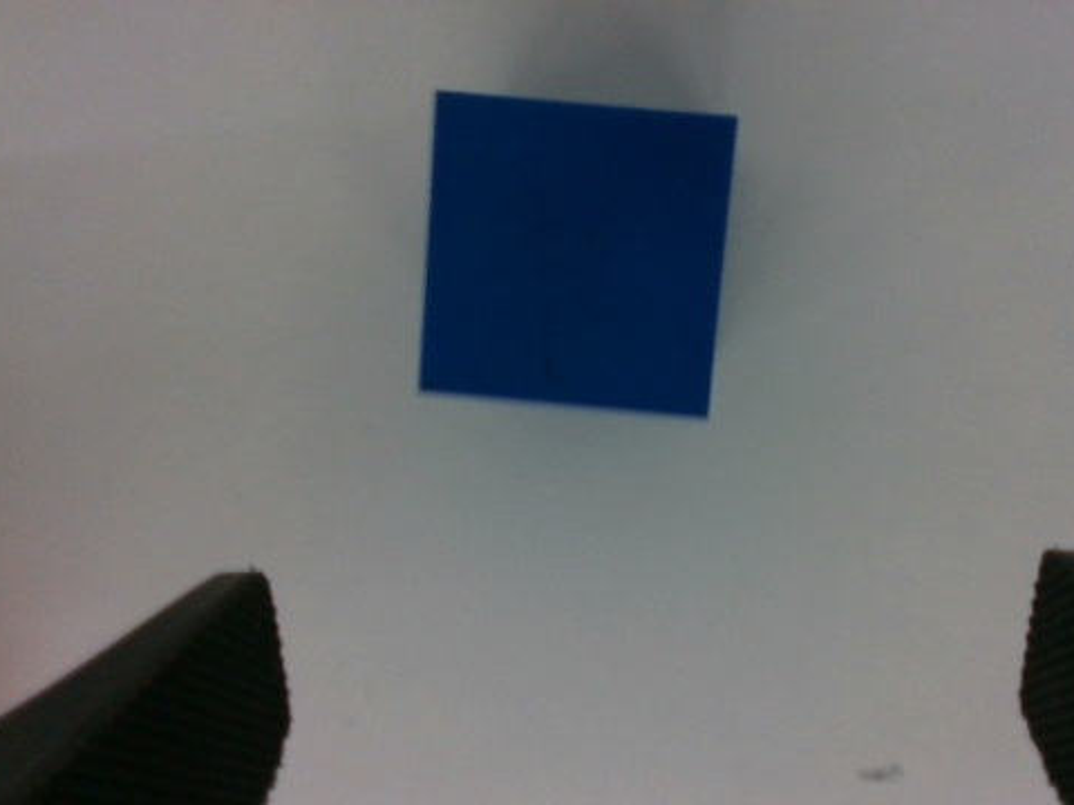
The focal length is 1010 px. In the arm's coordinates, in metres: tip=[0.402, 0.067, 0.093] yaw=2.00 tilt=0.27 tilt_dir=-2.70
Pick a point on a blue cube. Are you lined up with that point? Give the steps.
Blue cube: pixel (580, 188)
Spot straight below the gripper: (645, 516)
Offset right in the image ≈ -0.012 m
Offset up in the image ≈ 0.065 m
Image right, in the arm's axes = (cos(yaw), sin(yaw)) = (cos(2.00), sin(2.00)) = (-0.416, 0.909)
Image up, in the arm's axes = (-sin(yaw), cos(yaw)) = (-0.909, -0.416)
Move = offset right * image right + offset up * image up = -0.012 * (-0.416, 0.909) + 0.065 * (-0.909, -0.416) = (-0.054, -0.038) m
Goal = tip + move = (0.402, 0.067) + (-0.054, -0.038) = (0.348, 0.029) m
Length of the move = sqrt((-0.054)^2 + (-0.038)^2) = 0.066 m
Lined up (within 0.02 m)? 0.066 >= 0.02, so no
